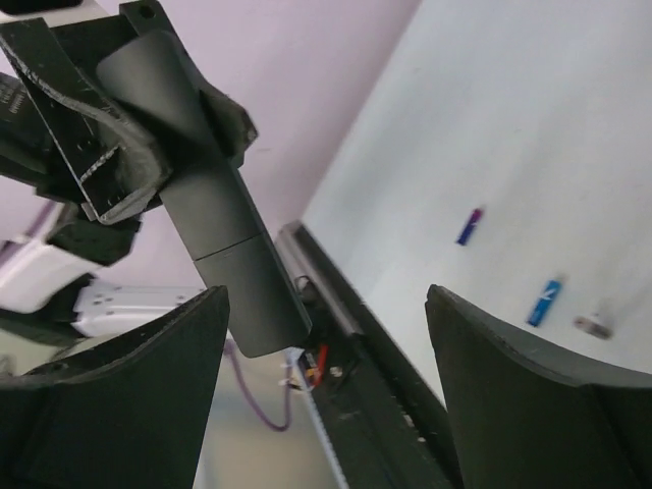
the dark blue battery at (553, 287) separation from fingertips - 269mm
